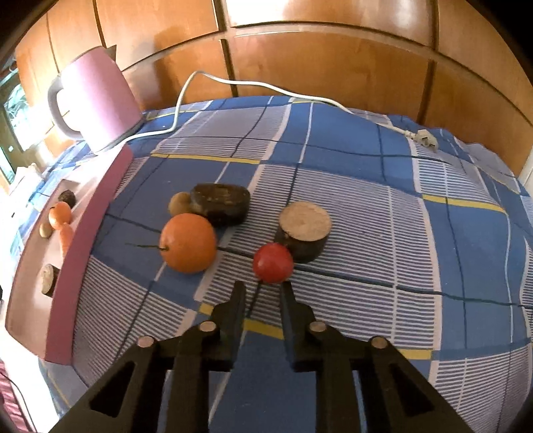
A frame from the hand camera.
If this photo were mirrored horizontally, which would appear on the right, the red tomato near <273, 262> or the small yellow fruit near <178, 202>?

the small yellow fruit

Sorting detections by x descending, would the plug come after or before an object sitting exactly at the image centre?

before

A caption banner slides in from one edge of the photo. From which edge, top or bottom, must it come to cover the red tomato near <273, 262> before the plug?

bottom

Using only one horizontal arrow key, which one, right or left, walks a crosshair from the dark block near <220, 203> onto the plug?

right

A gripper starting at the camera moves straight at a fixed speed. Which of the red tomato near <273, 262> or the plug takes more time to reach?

the plug

